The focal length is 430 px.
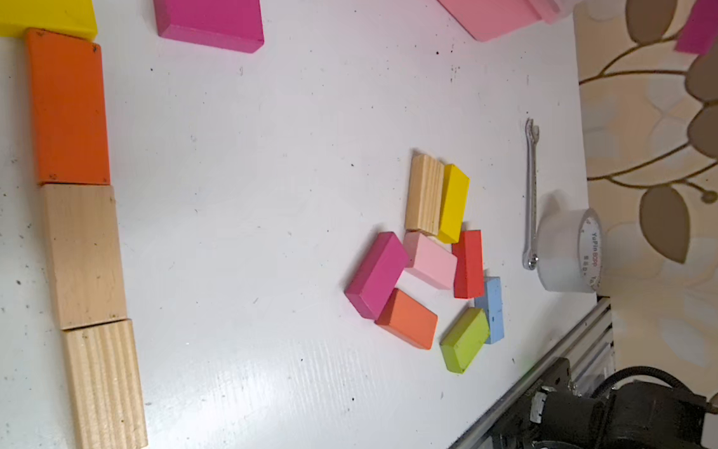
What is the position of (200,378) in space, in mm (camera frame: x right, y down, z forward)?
(-90, 82, 222)

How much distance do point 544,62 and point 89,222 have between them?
56.5 centimetres

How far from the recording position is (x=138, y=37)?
0.215 metres

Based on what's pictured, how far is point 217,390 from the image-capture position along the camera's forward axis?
229 millimetres

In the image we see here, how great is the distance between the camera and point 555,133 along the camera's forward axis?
1.979 feet

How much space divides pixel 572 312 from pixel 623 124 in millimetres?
276

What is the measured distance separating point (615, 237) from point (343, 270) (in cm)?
58.3

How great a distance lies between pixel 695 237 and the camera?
0.676m

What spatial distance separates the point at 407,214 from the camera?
365 millimetres

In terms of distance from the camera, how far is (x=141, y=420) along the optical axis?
18.4 cm

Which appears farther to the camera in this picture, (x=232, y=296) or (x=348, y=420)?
(x=348, y=420)

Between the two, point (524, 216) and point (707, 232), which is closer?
point (524, 216)

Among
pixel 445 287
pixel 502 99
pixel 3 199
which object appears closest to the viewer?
pixel 3 199

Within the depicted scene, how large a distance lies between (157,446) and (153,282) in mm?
81

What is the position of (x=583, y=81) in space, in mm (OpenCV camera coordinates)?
(330, -196, 729)

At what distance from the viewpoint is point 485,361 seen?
451 millimetres

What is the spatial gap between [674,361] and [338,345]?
2.115ft

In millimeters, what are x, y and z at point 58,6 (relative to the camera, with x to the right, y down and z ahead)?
(-131, -88, 176)

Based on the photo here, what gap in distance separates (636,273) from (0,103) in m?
0.808

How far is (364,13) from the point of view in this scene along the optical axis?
0.347 m

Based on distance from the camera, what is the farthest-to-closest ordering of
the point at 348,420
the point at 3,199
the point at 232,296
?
the point at 348,420 → the point at 232,296 → the point at 3,199

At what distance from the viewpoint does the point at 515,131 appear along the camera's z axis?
0.522 m

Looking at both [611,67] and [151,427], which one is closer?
[151,427]
